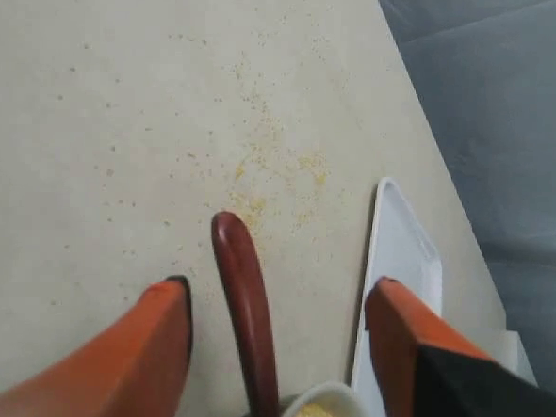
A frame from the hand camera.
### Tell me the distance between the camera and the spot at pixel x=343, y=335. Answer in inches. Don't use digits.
thirteen inches

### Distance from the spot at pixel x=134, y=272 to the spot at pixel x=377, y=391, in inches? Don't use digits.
ten inches

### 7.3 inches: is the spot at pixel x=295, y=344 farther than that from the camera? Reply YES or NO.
YES

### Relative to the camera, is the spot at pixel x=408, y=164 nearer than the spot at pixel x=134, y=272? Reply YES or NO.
NO

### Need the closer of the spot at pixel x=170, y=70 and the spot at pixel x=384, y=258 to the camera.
the spot at pixel x=170, y=70

